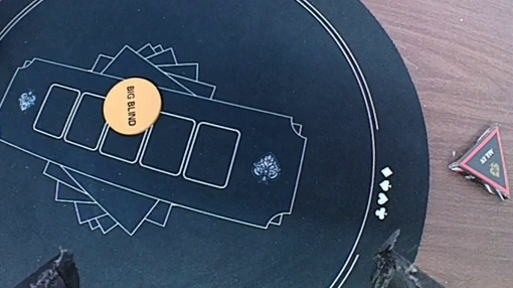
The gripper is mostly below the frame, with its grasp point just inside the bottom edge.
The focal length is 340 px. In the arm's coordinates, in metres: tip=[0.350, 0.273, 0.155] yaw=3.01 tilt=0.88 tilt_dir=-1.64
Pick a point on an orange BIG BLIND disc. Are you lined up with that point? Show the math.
Orange BIG BLIND disc: at (133, 105)
Going straight down, the gripper lands at: (240, 263)
Gap right in the picture ≈ -0.082 m
Gap up in the picture ≈ 0.121 m
Picture right, in the arm's axes = (cos(yaw), sin(yaw)) = (cos(3.01), sin(3.01)) = (-0.991, 0.131)
Picture up, in the arm's axes = (-sin(yaw), cos(yaw)) = (-0.131, -0.991)
Move = gap right * picture right + gap up * picture up = -0.082 * (-0.991, 0.131) + 0.121 * (-0.131, -0.991) = (0.065, -0.131) m
Target = tip + move = (0.350, 0.273) + (0.065, -0.131) = (0.415, 0.142) m
Length of the move = sqrt(0.065^2 + (-0.131)^2) = 0.146 m
Lined up (within 0.02 m)? 0.146 >= 0.02, so no
